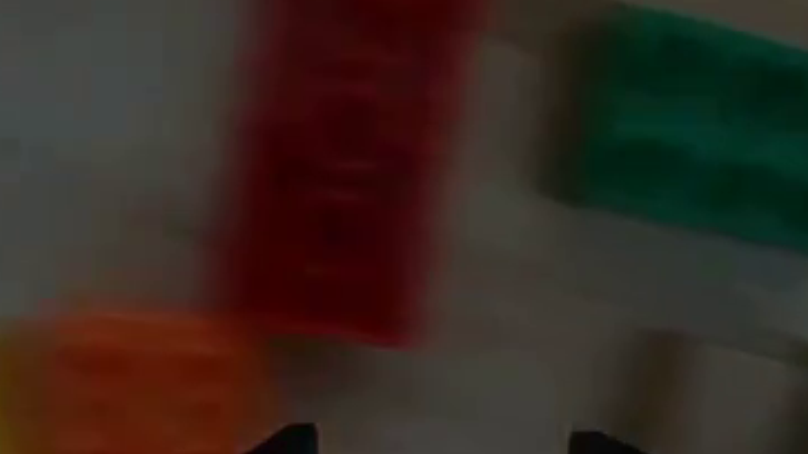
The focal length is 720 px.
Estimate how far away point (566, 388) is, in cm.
14.2
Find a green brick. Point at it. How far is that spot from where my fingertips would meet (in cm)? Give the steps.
Where the fingertips would meet: pixel (452, 451), depth ≈ 10.9 cm
Green brick: pixel (755, 136), depth ≈ 11.8 cm
Ahead = object depth - fingertip depth = 11.8 - 10.9 = 0.9 cm
Right of the fingertips ≈ 5.1 cm
Down from the fingertips ≈ -5.0 cm
Straight-line distance = sqrt(ahead^2 + right^2 + down^2) = sqrt(0.9^2 + 5.1^2 + (-5.0)^2) = 7.2 cm
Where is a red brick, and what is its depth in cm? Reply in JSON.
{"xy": [343, 136], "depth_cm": 10.8}
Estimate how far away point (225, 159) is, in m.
0.13
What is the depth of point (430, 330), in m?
0.14
